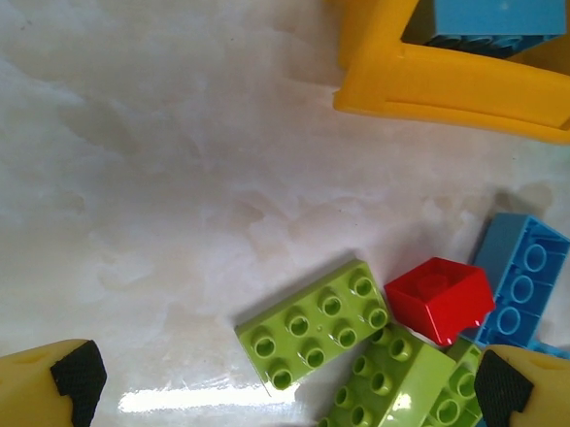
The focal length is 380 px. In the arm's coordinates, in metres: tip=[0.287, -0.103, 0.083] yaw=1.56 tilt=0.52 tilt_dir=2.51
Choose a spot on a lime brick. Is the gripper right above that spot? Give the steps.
Lime brick: at (315, 327)
Spot straight below the gripper: (234, 297)
Error right in the picture ≈ 0.033 m
Error up in the picture ≈ -0.013 m
Picture right, in the arm's axes = (cos(yaw), sin(yaw)) = (cos(1.56), sin(1.56)) = (0.011, 1.000)
Picture up, in the arm's axes = (-sin(yaw), cos(yaw)) = (-1.000, 0.011)
Move = error right * picture right + error up * picture up = 0.033 * (0.011, 1.000) + (-0.013) * (-1.000, 0.011) = (0.013, 0.033) m
Goal = tip + move = (0.287, -0.103) + (0.013, 0.033) = (0.300, -0.070) m
Distance to move = sqrt(0.013^2 + 0.033^2) = 0.035 m
Lined up (within 0.02 m)? 0.035 >= 0.02, so no
